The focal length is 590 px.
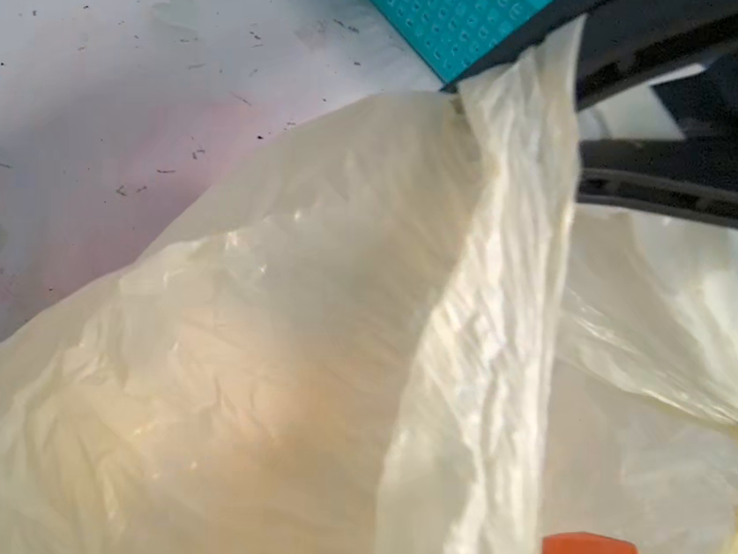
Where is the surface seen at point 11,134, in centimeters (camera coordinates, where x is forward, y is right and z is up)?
(31.7, -21.3, 7.9)

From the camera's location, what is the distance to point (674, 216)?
12.7 centimetres

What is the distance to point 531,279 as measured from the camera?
97 mm

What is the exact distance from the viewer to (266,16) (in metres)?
0.44

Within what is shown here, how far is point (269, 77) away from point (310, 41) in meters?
0.05

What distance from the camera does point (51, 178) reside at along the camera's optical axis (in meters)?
0.32

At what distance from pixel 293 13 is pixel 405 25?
0.09 meters

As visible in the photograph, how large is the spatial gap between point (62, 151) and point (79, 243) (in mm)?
60

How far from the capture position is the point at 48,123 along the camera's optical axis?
12.97 inches

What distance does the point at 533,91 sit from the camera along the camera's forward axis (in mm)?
101

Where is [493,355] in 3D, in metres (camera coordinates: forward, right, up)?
(0.096, 0.017, -0.011)

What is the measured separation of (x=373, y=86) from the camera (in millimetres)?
454

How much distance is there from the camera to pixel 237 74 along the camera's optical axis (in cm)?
40.6

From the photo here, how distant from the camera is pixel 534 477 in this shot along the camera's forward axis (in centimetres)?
9.5

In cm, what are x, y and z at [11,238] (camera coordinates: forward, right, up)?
(29.3, -19.7, 1.9)
